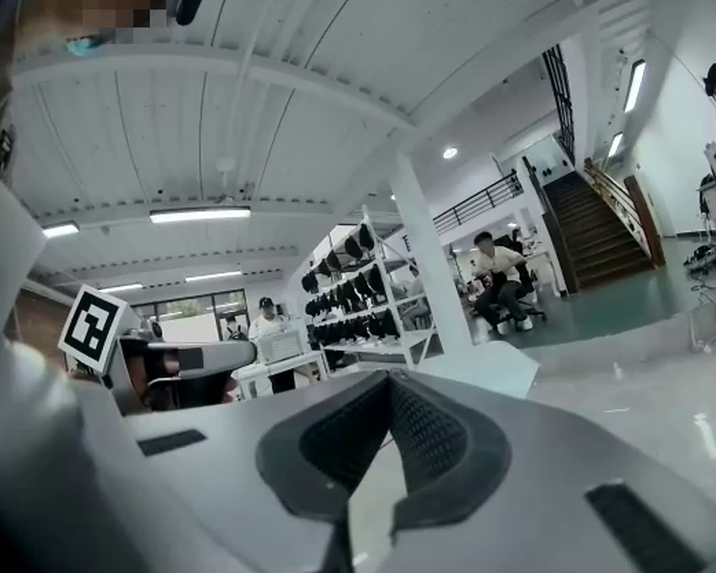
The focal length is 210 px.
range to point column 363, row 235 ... 192.6 cm.
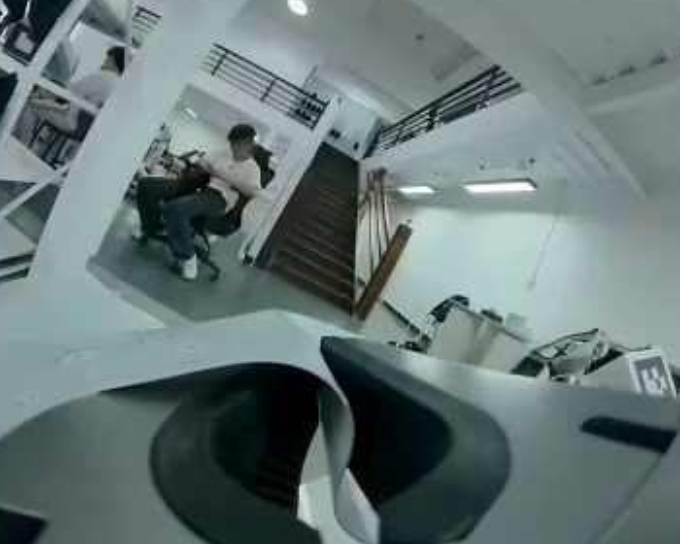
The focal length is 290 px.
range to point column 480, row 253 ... 398.8 cm.
